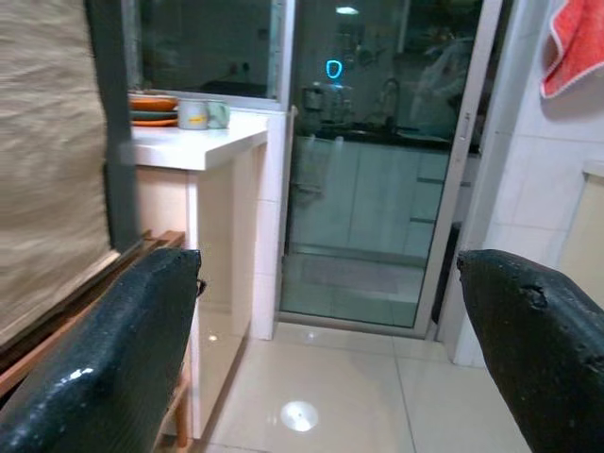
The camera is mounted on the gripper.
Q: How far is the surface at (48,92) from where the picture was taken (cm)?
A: 39.2 centimetres
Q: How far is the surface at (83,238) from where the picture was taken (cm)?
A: 46.7 centimetres
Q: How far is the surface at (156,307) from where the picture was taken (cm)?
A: 7.1 centimetres
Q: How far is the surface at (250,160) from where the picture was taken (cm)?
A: 104.0 centimetres
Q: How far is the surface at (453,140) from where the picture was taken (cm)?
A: 124.3 centimetres
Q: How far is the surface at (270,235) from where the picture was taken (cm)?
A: 120.3 centimetres
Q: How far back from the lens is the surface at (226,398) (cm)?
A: 107.0 centimetres
